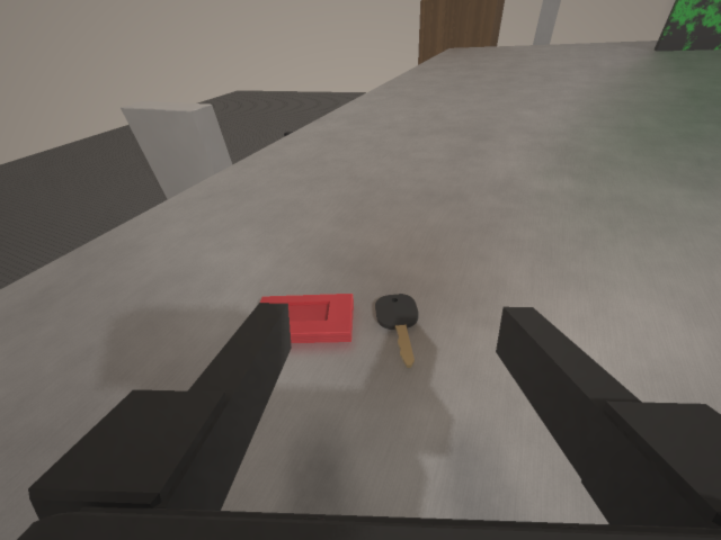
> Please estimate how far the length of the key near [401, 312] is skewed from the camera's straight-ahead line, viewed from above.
~1 deg
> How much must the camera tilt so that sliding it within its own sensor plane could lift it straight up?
~40 deg
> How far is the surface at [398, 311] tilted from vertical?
~90 deg
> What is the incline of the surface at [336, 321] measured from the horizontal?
~0 deg
